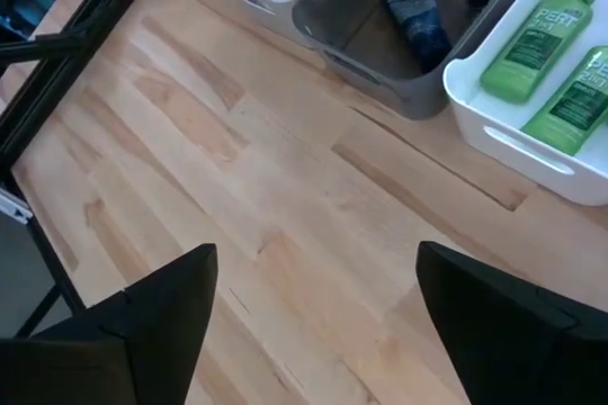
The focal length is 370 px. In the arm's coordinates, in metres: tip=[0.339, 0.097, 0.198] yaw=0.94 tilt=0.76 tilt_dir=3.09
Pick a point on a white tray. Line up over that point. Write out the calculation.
White tray: pixel (604, 176)
Where the gripper would land: (427, 283)
Gap right in the image ≈ 0.104 m
Gap up in the image ≈ 0.052 m
Image right, in the arm's axes = (cos(yaw), sin(yaw)) = (cos(0.94), sin(0.94)) = (0.590, 0.808)
Image up, in the arm's axes = (-sin(yaw), cos(yaw)) = (-0.808, 0.590)
Move = gap right · image right + gap up · image up = 0.104 · (0.590, 0.808) + 0.052 · (-0.808, 0.590) = (0.019, 0.115) m
Goal = tip + move = (0.339, 0.097) + (0.019, 0.115) = (0.358, 0.212) m
Length of the move = √(0.019² + 0.115²) = 0.117 m
Lined up before moving (within 0.02 m)? 0.117 ≥ 0.02, so no
